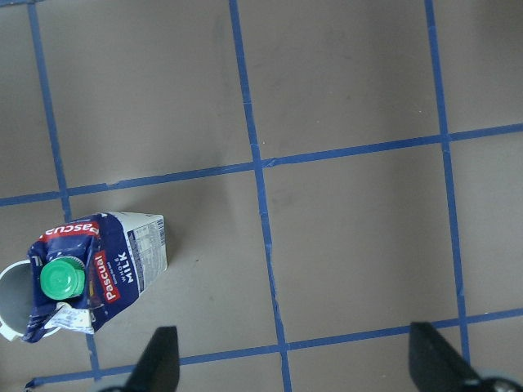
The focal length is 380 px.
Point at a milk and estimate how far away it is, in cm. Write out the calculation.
Pixel: (89, 273)
Opposite edges: (73, 221), (90, 334)
Span in the image = sqrt((90 - 73)^2 + (334 - 221)^2) = 114 px
Real span: about 9.3 cm
Depth = focal length * real span / span in the image = 380 * 9.3 / 114 = 31.0 cm
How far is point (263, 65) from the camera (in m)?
0.467
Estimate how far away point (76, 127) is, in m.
0.469
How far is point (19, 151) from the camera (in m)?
0.470
